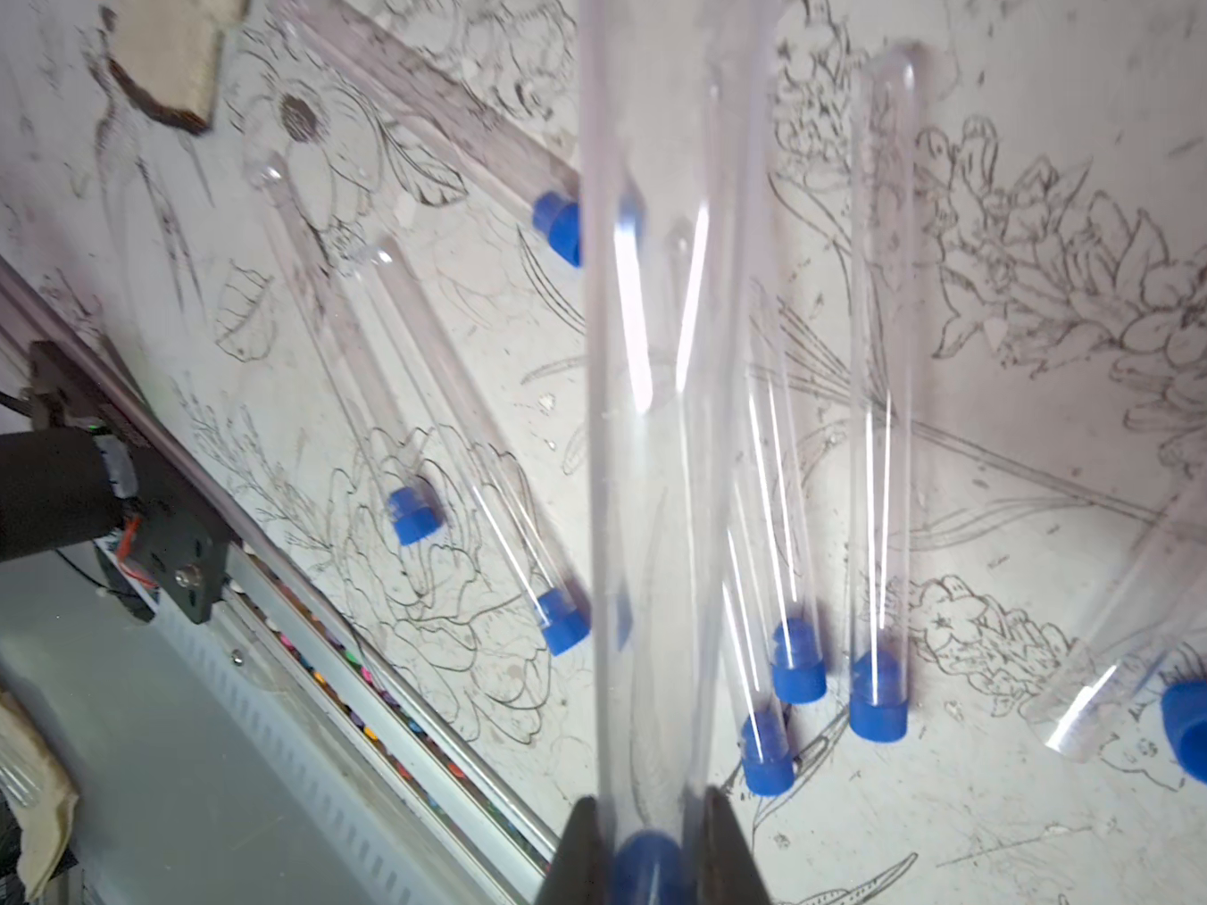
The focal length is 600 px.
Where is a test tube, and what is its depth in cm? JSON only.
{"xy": [458, 127], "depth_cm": 20.5}
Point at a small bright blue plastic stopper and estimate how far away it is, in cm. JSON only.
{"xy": [797, 669], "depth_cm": 17.8}
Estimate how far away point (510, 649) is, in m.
0.246
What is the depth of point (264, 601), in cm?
32.8
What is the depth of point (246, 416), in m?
0.300
